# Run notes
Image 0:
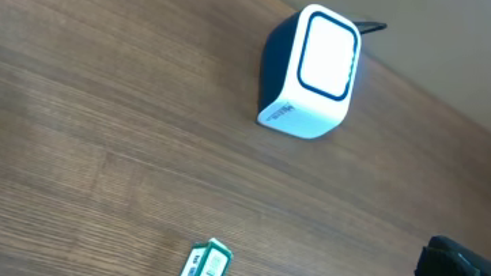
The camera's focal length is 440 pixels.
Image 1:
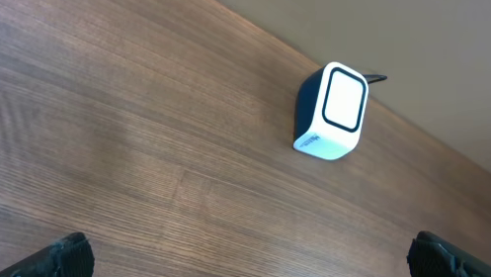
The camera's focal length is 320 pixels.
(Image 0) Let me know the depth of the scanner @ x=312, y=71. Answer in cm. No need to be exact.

Roughly 46 cm.

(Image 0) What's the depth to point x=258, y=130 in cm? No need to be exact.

Roughly 48 cm.

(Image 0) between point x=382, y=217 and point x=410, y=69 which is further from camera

Point x=410, y=69.

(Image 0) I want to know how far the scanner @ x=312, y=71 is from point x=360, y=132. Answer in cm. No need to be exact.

Roughly 17 cm.

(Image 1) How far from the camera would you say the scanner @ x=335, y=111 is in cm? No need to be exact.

Roughly 45 cm.

